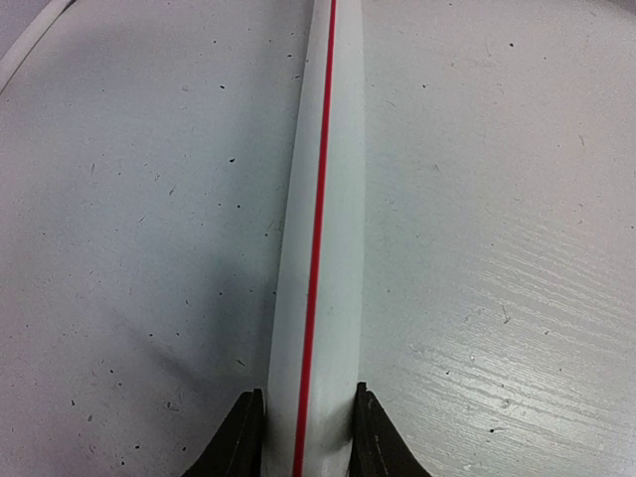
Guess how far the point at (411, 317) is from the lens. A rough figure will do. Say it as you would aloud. Ten centimetres
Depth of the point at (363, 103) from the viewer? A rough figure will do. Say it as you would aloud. Fourteen centimetres
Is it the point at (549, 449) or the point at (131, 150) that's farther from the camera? The point at (131, 150)
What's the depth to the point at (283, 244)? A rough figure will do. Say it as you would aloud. Eleven centimetres
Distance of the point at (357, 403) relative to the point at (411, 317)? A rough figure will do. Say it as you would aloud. Three centimetres
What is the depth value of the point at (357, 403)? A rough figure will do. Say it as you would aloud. Eight centimetres
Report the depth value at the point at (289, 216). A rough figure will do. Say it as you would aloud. Twelve centimetres
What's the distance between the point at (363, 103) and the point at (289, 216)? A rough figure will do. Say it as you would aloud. Six centimetres
